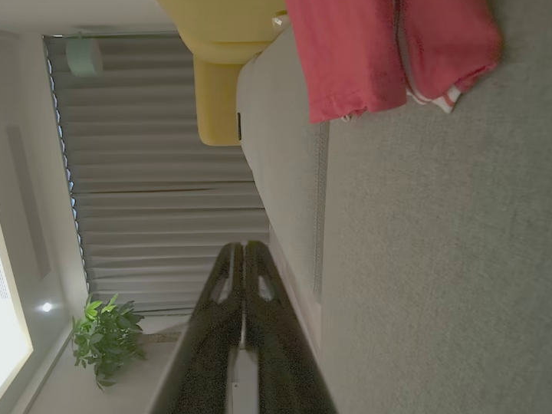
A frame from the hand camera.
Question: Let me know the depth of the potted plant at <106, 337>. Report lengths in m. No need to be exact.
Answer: about 3.27 meters

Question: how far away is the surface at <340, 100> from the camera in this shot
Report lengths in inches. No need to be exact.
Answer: about 10 inches

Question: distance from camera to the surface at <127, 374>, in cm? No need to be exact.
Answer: about 335 centimeters

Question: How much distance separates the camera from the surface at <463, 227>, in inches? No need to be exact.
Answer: about 7 inches

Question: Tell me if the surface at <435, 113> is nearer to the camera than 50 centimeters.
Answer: yep

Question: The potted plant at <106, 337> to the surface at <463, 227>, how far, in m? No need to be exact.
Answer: about 3.69 meters

